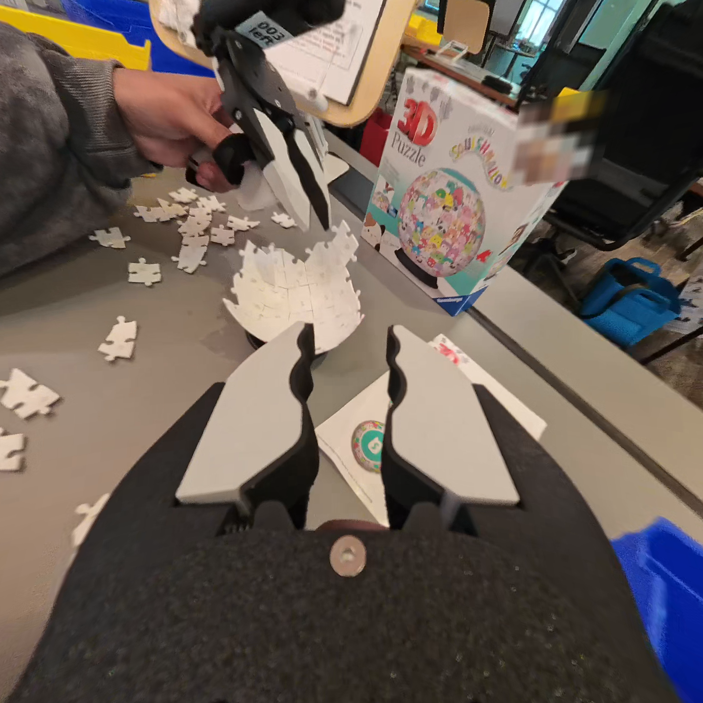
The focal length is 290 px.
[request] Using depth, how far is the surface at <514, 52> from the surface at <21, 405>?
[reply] roughly 635.6 centimeters
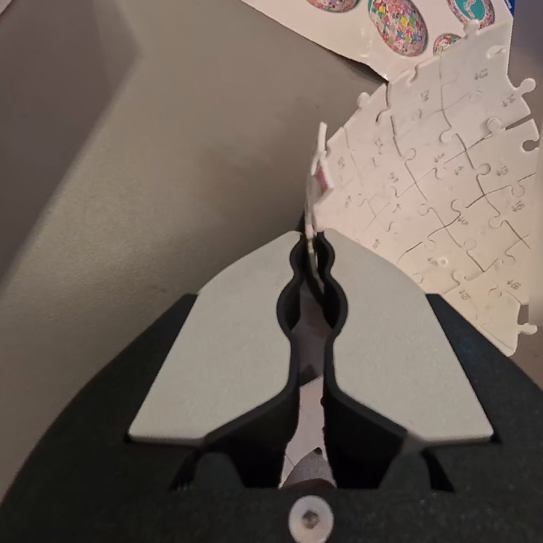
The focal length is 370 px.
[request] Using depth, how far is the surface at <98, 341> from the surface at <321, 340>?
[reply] roughly 8.7 centimeters
